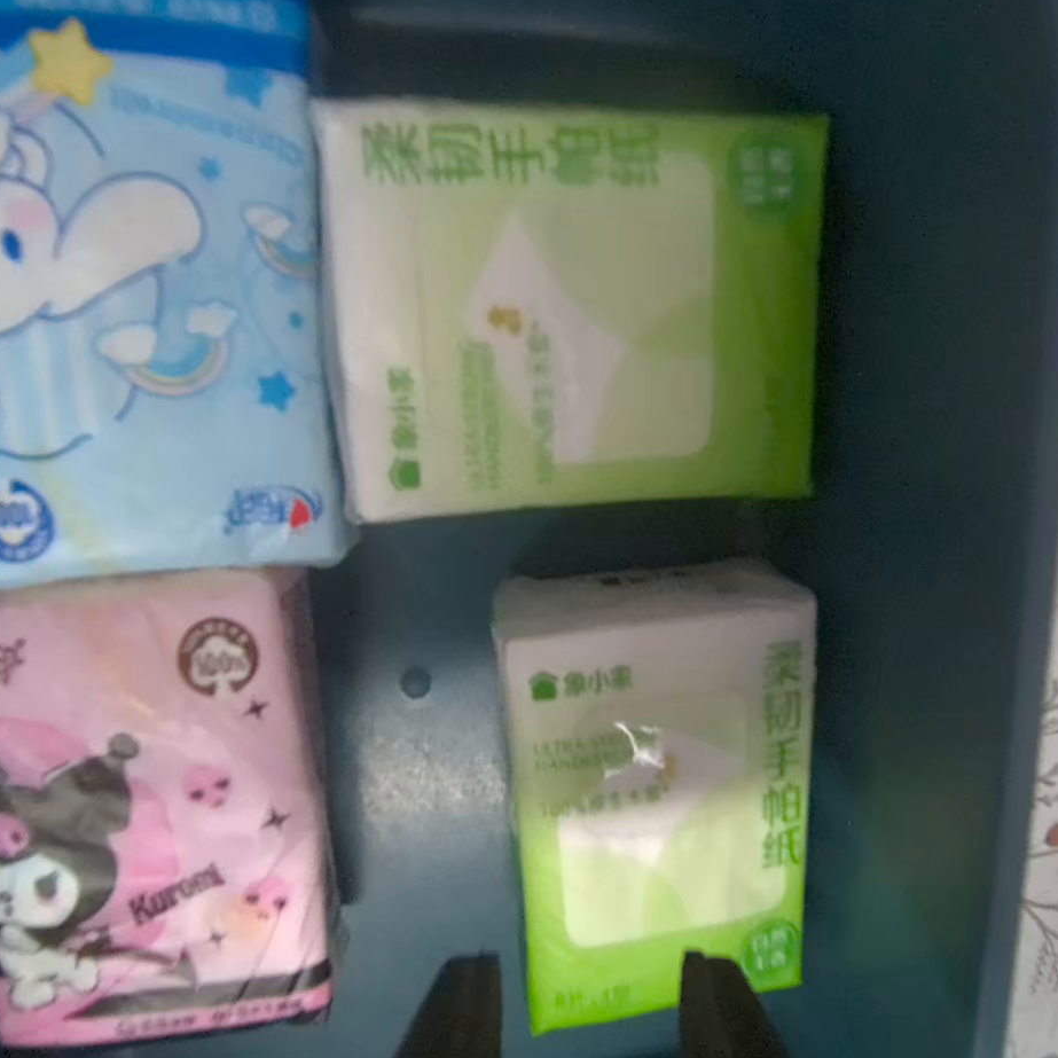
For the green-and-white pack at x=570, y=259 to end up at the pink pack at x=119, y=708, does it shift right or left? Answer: Left
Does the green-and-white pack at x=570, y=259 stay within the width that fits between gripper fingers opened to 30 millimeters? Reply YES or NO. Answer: NO
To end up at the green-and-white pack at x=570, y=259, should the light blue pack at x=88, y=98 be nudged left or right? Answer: Right
